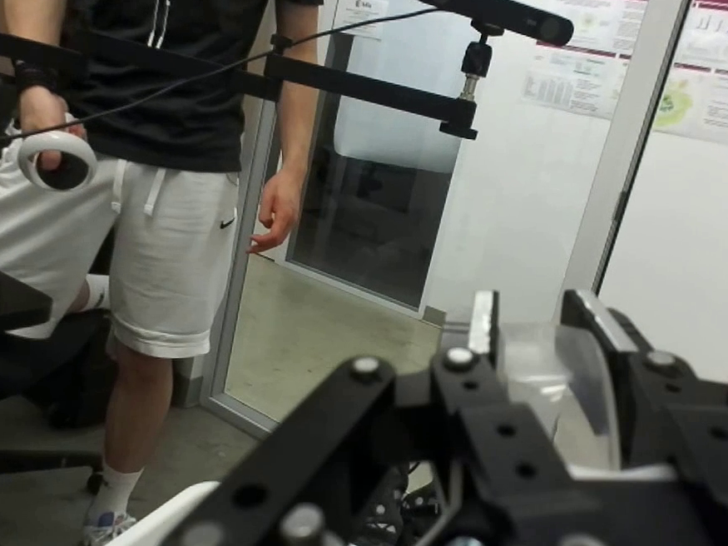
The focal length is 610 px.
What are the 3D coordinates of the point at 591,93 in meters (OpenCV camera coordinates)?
(0.885, -0.699, 2.306)

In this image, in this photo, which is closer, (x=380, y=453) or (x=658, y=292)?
(x=380, y=453)

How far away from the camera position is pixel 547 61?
2408 mm

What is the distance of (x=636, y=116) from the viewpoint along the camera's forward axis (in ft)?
3.186

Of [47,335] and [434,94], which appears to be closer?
[434,94]

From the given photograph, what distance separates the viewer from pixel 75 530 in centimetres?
147.8

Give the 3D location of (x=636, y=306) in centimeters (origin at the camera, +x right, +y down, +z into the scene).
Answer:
(119.5, 14.8, 258.9)

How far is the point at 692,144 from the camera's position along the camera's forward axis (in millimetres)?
2360

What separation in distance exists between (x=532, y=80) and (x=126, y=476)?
2043 mm

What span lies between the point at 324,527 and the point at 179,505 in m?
0.384

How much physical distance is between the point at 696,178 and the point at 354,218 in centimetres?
157.2

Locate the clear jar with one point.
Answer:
[557,385]

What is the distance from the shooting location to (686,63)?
2.317m

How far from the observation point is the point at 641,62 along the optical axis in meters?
1.155

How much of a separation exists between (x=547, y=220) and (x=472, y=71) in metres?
1.901

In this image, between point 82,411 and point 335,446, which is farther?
point 82,411

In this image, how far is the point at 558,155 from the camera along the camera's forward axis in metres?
2.388

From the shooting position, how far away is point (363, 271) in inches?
121.86
